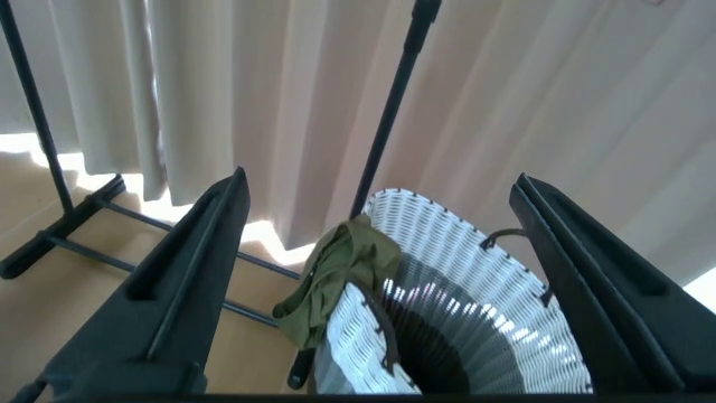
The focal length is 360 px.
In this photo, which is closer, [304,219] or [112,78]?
[112,78]

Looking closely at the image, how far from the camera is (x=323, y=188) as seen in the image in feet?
3.296

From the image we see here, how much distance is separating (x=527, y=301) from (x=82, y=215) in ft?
3.653

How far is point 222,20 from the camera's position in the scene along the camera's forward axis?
74.2 cm

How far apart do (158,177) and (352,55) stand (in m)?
0.686

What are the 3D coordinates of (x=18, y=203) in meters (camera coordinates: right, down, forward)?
(-0.893, 0.000, 0.958)

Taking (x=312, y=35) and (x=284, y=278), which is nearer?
(x=312, y=35)

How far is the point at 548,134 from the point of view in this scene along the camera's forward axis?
80.0 centimetres

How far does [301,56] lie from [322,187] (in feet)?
1.173

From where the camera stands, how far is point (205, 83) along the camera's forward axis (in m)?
0.832

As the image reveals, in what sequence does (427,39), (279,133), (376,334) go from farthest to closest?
(279,133)
(427,39)
(376,334)

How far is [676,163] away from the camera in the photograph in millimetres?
767

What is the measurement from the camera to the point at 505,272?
68.2 centimetres

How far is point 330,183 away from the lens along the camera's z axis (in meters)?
0.984

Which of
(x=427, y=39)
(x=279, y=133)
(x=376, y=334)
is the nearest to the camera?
(x=376, y=334)

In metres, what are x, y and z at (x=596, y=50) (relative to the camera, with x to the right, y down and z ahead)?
(0.455, -0.285, 0.674)

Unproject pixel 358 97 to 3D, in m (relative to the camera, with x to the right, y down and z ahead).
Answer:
(0.009, -0.233, 0.808)

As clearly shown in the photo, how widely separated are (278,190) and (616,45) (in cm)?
83.3

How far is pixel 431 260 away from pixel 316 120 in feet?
1.376

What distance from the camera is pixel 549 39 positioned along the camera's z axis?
67.4cm

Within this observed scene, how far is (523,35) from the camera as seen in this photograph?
67.4 cm

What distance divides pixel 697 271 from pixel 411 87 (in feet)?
2.568

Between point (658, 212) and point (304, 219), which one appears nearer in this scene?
point (658, 212)
